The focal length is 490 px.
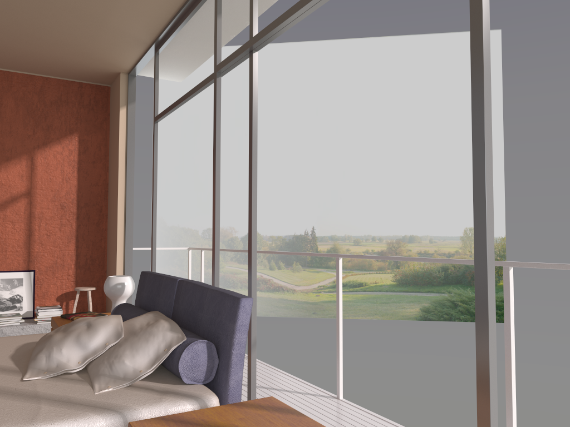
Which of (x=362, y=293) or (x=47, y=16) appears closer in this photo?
(x=47, y=16)

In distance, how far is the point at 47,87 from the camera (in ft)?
19.5

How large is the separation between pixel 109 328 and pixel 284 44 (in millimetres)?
22305

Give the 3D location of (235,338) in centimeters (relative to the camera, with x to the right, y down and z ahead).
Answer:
(-21, 53, 209)

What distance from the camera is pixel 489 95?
1578 mm

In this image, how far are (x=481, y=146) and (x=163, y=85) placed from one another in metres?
24.0

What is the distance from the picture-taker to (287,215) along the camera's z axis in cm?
2258

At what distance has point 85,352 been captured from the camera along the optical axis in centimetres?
232

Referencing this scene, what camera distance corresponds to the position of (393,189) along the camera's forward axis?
71.8ft

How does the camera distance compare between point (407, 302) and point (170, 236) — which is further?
point (170, 236)

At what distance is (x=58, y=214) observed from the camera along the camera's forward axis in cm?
596

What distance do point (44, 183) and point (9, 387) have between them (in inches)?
171

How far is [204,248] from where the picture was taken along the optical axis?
18.7ft

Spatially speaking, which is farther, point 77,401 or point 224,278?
point 224,278

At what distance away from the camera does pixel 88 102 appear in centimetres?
619

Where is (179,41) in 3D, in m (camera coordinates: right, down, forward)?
(-1.06, -1.72, 4.94)

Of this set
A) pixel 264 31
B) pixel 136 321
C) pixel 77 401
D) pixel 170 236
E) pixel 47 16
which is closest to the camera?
pixel 77 401

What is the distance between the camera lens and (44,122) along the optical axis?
5.92 metres

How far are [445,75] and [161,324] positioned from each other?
864 inches

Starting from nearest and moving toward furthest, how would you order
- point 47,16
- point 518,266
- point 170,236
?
point 518,266 → point 47,16 → point 170,236

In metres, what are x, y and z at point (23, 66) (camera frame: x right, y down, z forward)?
(-2.99, -1.68, 5.64)

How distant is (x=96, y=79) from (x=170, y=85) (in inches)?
731

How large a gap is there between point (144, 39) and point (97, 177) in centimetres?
208
